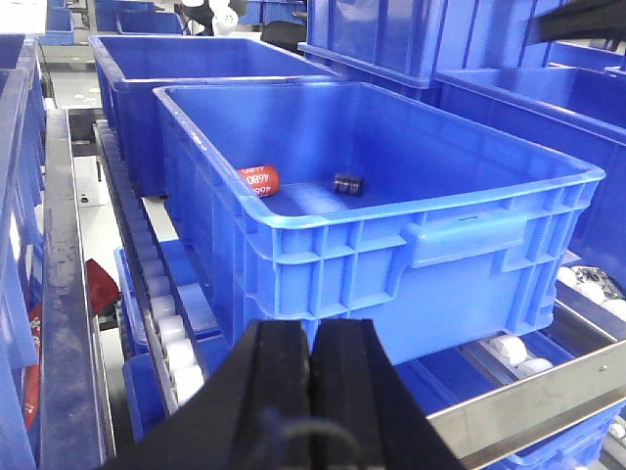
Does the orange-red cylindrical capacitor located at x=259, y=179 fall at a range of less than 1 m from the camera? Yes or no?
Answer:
yes
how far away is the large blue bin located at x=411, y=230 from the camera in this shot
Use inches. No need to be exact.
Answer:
13 in
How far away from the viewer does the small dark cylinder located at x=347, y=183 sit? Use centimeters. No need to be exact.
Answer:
75 cm
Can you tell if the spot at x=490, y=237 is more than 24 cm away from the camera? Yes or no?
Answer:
yes
